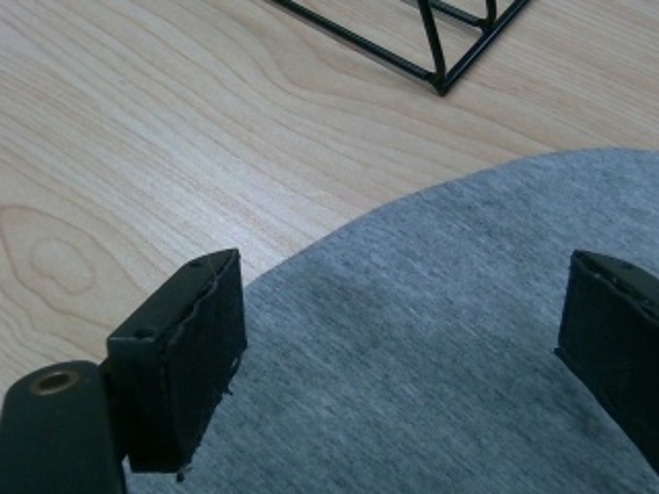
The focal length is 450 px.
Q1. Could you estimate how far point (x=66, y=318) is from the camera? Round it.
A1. Looking through the camera, point (x=66, y=318) is about 5 in away.

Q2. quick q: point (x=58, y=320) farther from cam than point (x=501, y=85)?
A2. no

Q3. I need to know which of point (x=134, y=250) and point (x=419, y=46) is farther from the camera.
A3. From the camera's viewpoint, the farther of point (x=134, y=250) and point (x=419, y=46) is point (x=419, y=46).

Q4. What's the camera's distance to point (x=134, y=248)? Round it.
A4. Point (x=134, y=248) appears at a camera distance of 5 in.

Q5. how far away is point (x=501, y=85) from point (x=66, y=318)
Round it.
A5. The vector from point (x=66, y=318) to point (x=501, y=85) has a length of 6 in.

